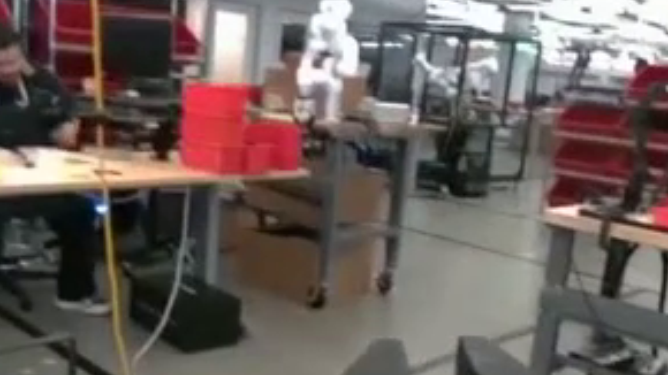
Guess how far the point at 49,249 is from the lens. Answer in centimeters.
356.5 centimeters
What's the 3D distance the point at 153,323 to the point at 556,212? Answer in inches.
69.0 inches
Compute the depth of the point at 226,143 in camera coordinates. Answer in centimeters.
299.7 centimeters
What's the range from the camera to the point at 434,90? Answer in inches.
218.0 inches
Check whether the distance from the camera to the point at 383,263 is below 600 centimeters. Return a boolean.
True
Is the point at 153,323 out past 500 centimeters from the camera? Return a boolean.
False
